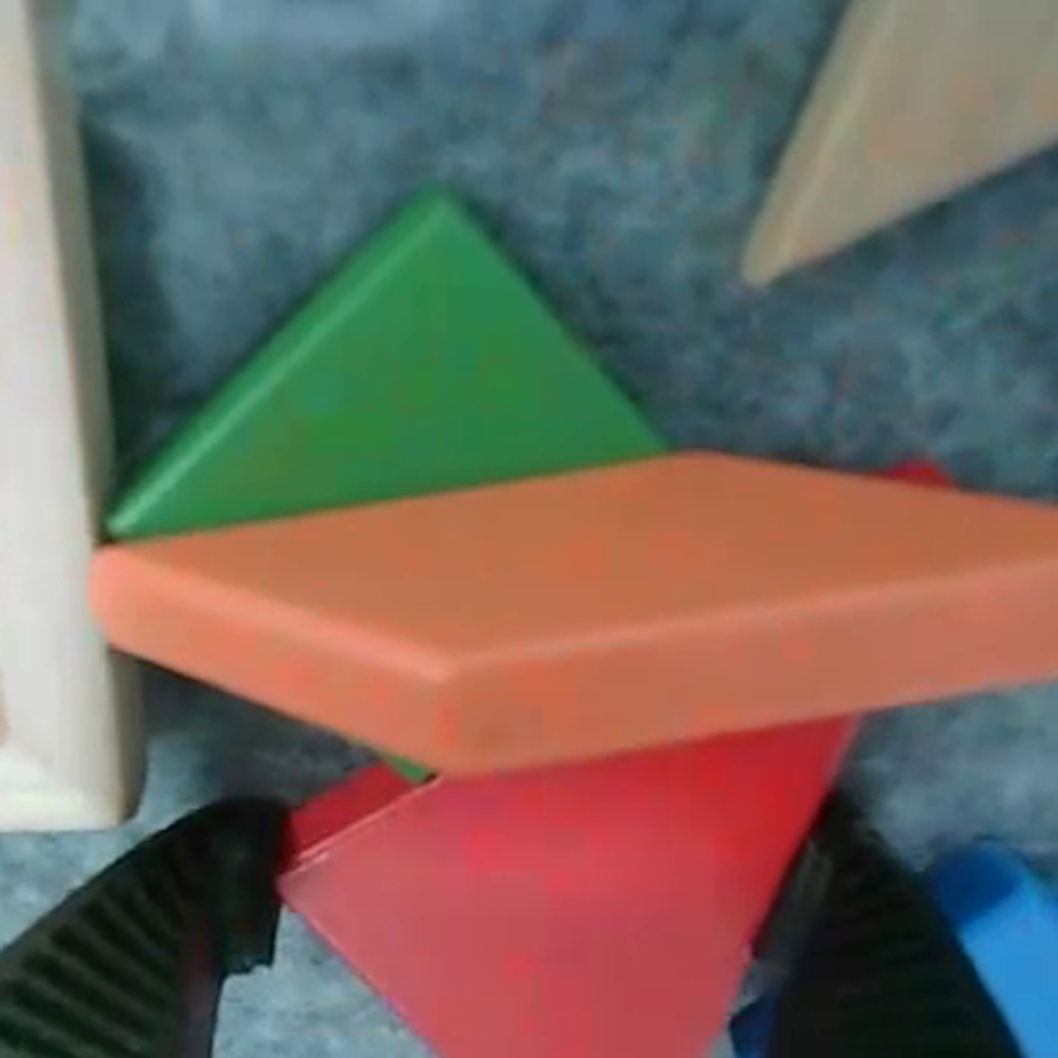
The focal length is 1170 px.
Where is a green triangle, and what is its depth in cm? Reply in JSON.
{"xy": [395, 364], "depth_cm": 8.5}
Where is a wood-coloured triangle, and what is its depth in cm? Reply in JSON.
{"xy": [952, 89], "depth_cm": 7.6}
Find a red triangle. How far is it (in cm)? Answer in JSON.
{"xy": [564, 963], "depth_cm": 11.1}
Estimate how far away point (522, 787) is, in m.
0.104
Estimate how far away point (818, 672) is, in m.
0.068
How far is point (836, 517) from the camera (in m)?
0.076
